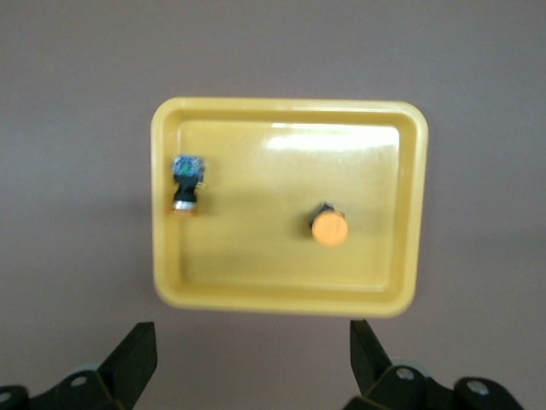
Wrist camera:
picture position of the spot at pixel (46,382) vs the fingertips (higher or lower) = lower
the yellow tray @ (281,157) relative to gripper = right by 22 mm / up by 91 mm / forward by 273 mm
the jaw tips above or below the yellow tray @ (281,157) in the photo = below
